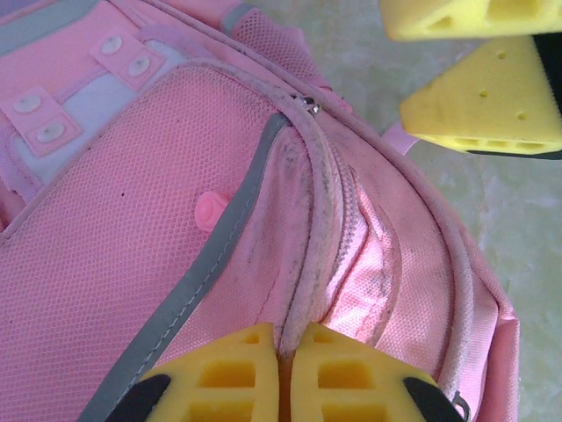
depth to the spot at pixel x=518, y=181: 28.9 cm
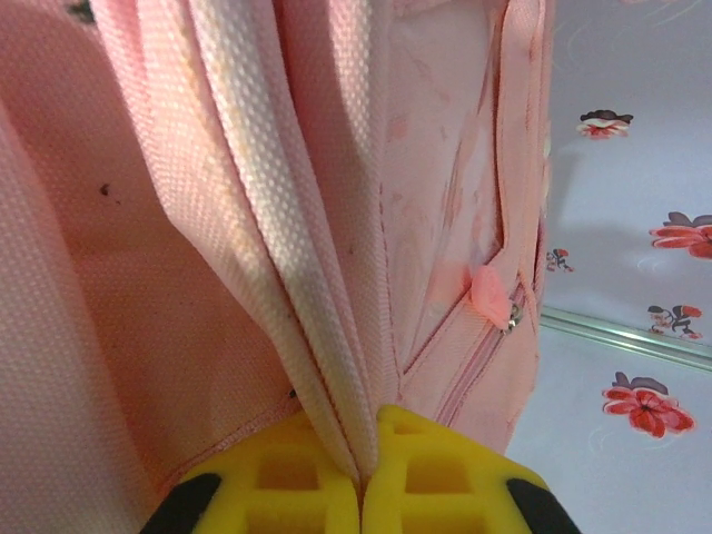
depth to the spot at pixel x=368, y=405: 6.7 cm
